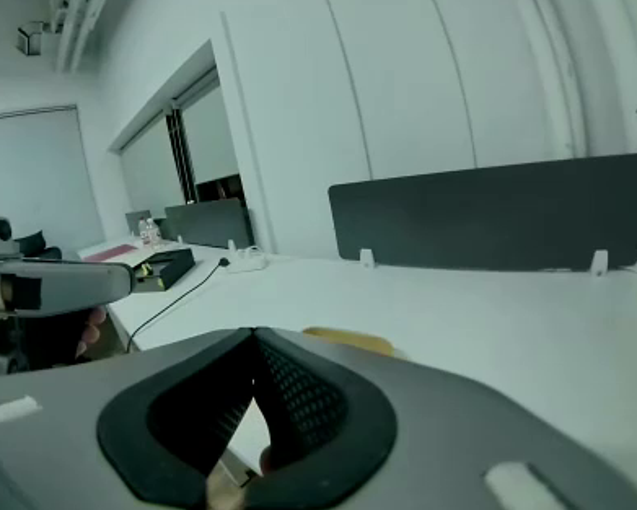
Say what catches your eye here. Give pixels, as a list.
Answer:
- container (349,339)

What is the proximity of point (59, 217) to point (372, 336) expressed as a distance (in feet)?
9.417

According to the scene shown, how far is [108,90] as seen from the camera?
149.6 cm

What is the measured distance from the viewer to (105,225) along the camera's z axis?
196.6cm

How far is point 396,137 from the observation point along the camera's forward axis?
2.224 feet

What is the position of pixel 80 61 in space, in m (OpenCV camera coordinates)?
(-2.546, -2.112, 1.337)

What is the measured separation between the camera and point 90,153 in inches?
67.57

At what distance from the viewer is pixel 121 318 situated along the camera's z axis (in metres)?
0.612

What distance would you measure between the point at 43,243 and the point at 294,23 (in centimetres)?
202.2

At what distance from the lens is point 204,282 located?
0.813 metres

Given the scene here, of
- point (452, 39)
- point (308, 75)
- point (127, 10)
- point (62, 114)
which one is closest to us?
point (452, 39)

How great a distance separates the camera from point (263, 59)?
0.743 meters

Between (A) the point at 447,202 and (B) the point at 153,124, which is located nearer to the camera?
(A) the point at 447,202

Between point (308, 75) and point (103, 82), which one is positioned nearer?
point (308, 75)

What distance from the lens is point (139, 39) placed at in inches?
40.04

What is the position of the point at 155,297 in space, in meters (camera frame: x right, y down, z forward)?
(-0.549, 0.168, 0.733)

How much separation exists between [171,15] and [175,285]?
1.522 m

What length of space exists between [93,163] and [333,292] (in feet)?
9.230
